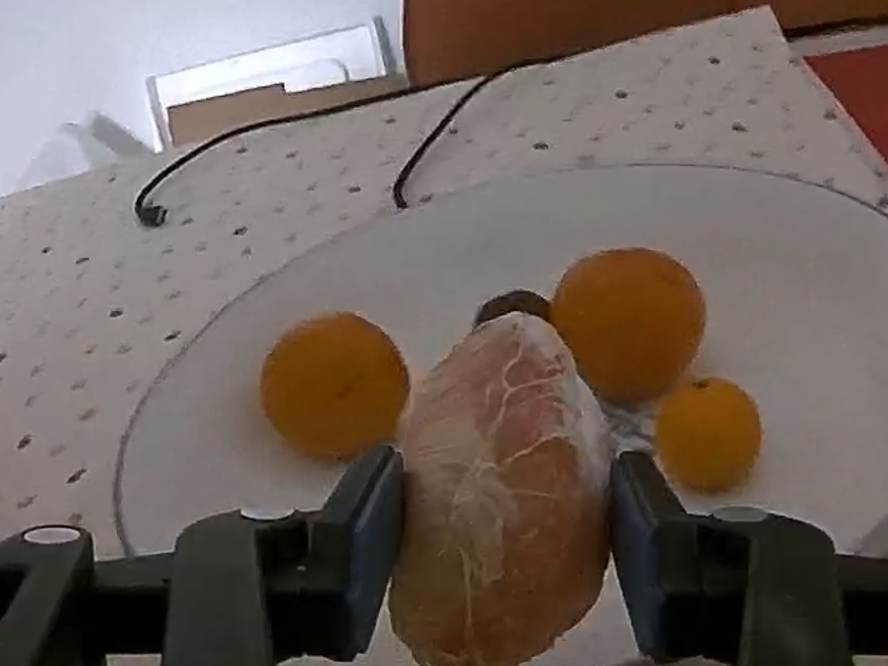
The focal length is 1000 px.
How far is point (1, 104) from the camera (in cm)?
181.5
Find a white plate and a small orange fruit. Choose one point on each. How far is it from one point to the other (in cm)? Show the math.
White plate: pixel (840, 322), depth: about 24.3 cm
Small orange fruit: pixel (331, 376), depth: about 25.5 cm
Difference across the image: about 13.1 cm
Depth difference = 25.5 - 24.3 = 1.2 cm
Total distance = sqrt(difference across the image^2 + depth difference^2) = sqrt(13.1^2 + 1.2^2) = 13.2 cm
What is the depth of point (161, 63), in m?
1.79
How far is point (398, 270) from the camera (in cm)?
31.1
